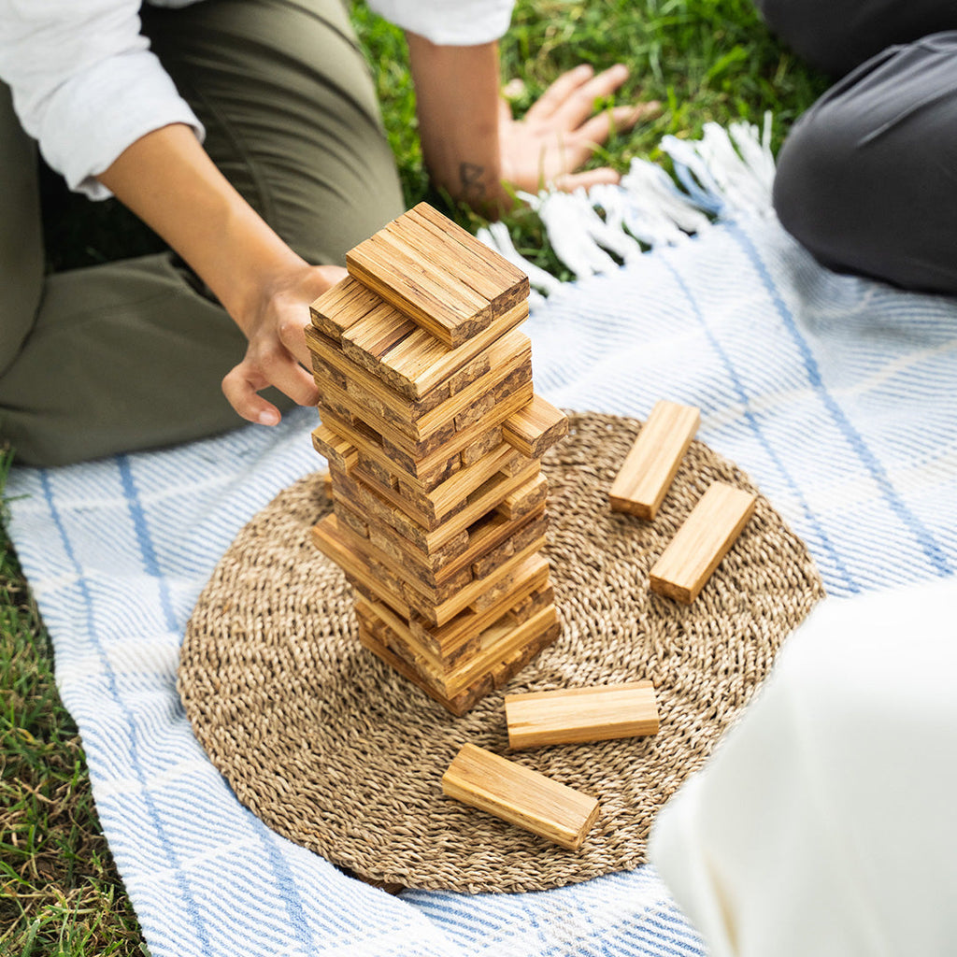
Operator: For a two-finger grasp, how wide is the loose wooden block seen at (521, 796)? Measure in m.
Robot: roughly 0.027 m
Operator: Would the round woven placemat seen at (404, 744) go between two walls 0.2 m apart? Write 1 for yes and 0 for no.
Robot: 0
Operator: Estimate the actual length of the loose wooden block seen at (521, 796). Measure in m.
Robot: roughly 0.074 m
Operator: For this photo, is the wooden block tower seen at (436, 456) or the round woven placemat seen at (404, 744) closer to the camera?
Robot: the wooden block tower
